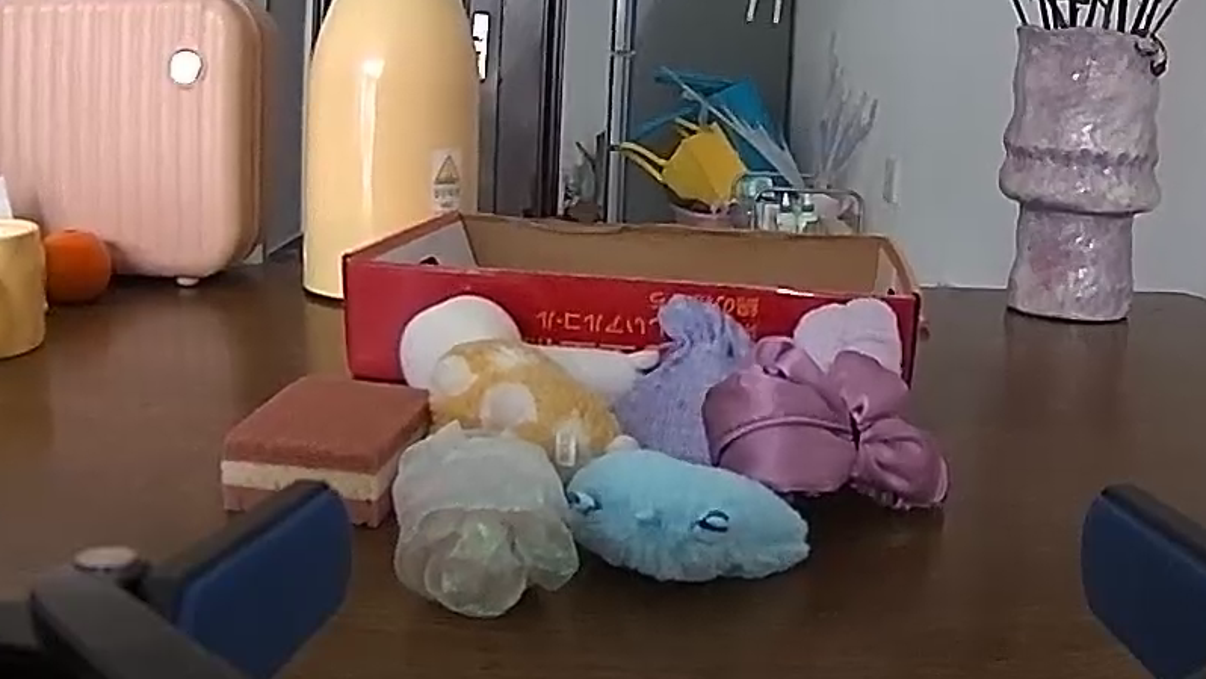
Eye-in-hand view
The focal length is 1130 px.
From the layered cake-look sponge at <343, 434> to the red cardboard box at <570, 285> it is 19.2cm.
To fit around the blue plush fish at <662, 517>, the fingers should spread 4.3cm.
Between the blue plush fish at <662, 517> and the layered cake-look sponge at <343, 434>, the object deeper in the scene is the layered cake-look sponge.
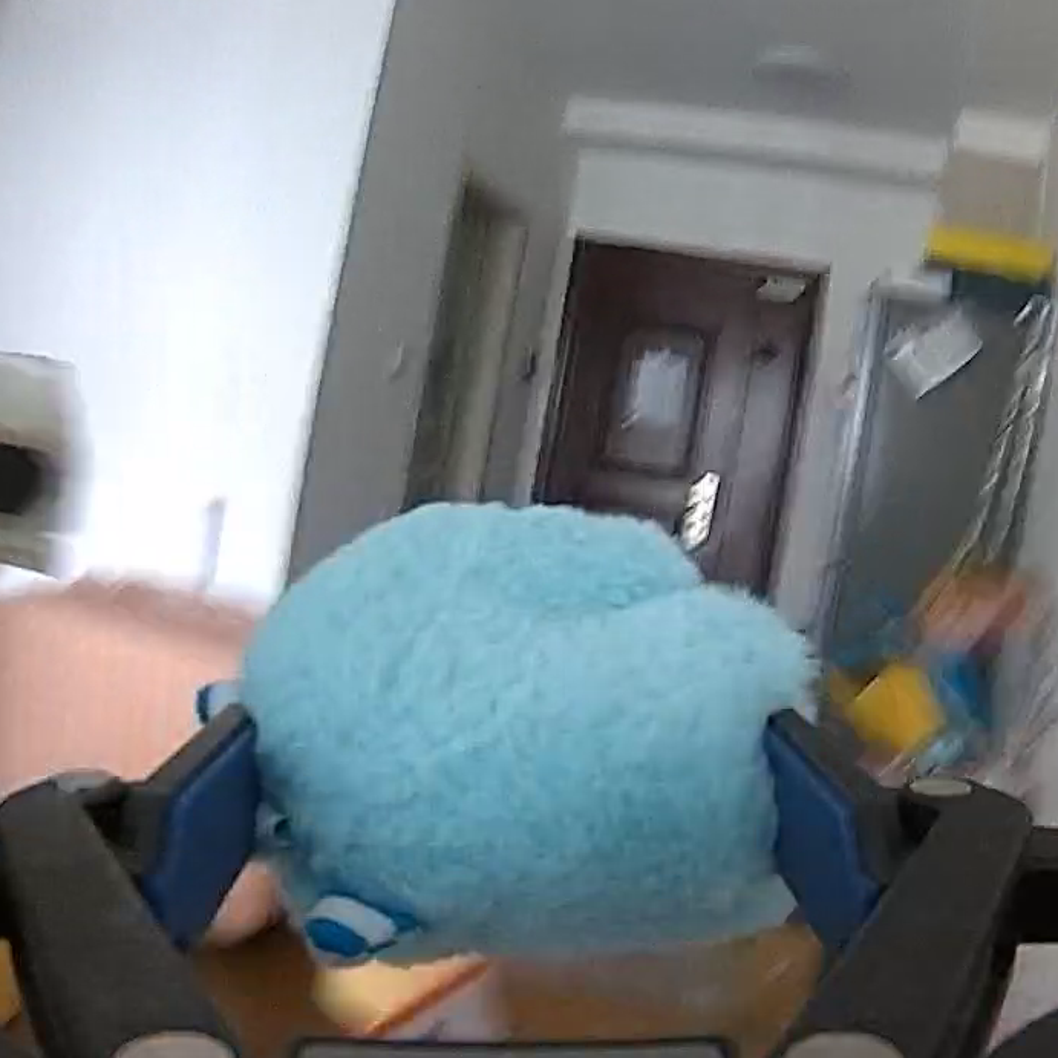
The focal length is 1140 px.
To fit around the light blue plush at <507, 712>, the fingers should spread 6.1cm.
